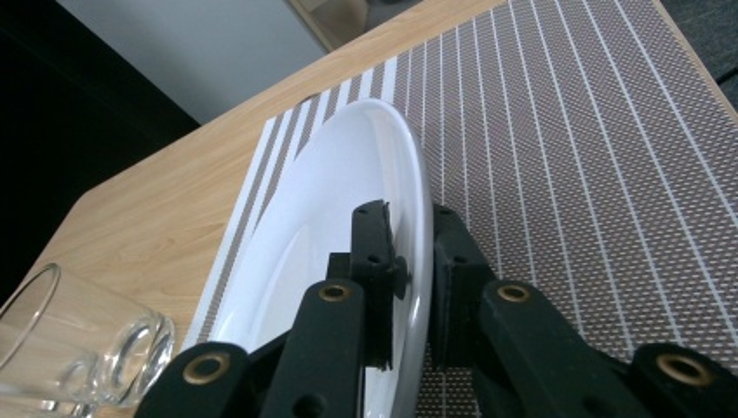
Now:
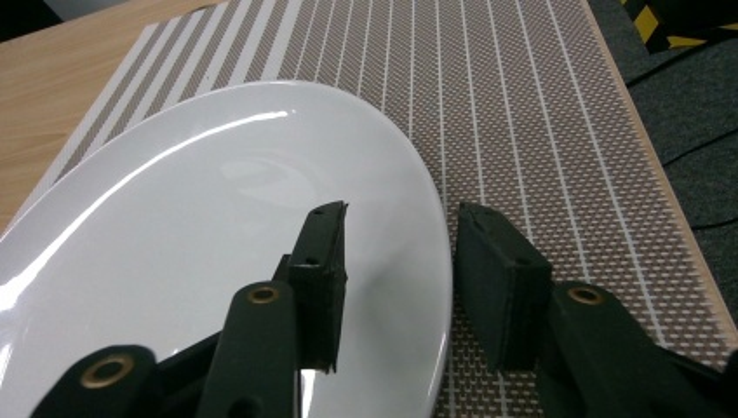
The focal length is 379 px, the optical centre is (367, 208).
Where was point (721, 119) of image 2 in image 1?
out of view
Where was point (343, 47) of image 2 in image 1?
[443, 116]
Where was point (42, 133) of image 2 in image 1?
[206, 223]
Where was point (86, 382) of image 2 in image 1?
on the gripper
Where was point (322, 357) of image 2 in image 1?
on the gripper
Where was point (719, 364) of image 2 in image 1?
on the gripper
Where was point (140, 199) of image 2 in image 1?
[296, 278]
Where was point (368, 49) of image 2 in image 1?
[466, 115]
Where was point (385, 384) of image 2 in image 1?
out of view
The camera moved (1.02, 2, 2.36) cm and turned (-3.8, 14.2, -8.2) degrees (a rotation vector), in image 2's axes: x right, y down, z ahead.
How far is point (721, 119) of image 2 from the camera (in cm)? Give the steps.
In image 1: out of view, so can't triangulate
Depth ≈ 77.7 cm
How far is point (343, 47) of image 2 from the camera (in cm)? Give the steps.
In image 1: (443, 116)
Lens distortion: small
With the camera's turn undone = (443, 116) rotated by (3.8, -14.2, 8.2) degrees = (363, 96)
Parallax in y = 96 − 47 = 49 px
Pixels from centre = 96 − 208 = -112 px
Depth = (focal length × move down − pixels from centre × move ahead) ÷ parallax = (379 × 2 − (-112) × 2.36) ÷ 49 = (758 − (-264.32)) ÷ 49 = 1022.32 ÷ 49 = 20.9 cm
